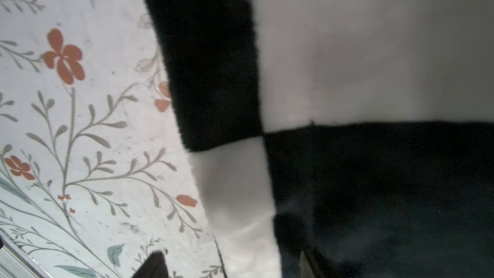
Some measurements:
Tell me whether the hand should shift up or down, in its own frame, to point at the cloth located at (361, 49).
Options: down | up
up
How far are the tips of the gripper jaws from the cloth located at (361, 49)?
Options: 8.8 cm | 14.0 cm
8.8 cm
